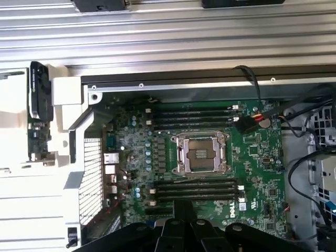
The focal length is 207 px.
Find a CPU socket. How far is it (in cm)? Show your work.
Location: (202, 153)
Edges: (178, 155), (225, 152)
Size in the image = √((225 − 178)² + (155 − 152)²) = 47 px
Physical size ≈ 8.2 cm
Distance = focal length × physical size / size in the image = 207 × 8.2 / 47 = 36.1 cm
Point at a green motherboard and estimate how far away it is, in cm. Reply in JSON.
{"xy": [252, 157], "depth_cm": 36.1}
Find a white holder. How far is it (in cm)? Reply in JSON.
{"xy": [61, 100], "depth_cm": 21.8}
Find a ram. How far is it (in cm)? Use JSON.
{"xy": [191, 119], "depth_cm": 36.4}
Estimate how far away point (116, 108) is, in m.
0.37
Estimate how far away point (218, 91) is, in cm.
30.5
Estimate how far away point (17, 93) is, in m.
0.38
